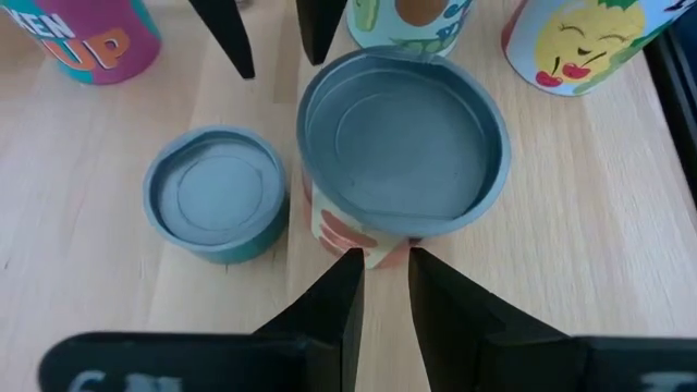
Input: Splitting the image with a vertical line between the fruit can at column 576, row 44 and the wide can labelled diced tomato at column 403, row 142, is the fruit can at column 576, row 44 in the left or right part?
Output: right
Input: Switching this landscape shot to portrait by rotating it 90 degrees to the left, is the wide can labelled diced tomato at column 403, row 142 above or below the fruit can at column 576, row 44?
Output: below
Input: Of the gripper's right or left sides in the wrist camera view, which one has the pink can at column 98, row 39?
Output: left
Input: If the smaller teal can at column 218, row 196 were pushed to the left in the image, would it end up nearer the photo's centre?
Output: no
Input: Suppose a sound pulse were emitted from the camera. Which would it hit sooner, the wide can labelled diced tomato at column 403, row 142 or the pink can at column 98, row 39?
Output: the wide can labelled diced tomato
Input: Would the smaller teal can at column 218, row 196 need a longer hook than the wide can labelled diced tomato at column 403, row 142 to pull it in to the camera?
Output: yes
